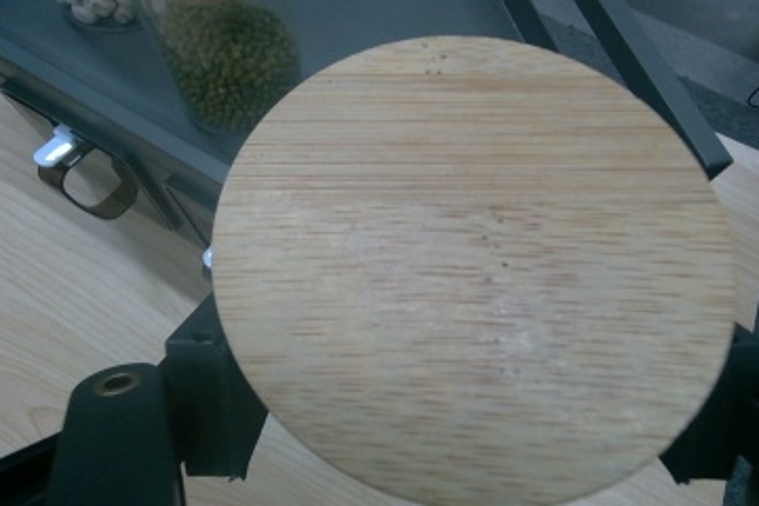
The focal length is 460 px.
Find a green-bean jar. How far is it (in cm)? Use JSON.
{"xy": [226, 41], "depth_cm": 18.0}
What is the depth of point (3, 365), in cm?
27.3
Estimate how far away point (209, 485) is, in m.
0.252
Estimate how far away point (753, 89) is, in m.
1.324
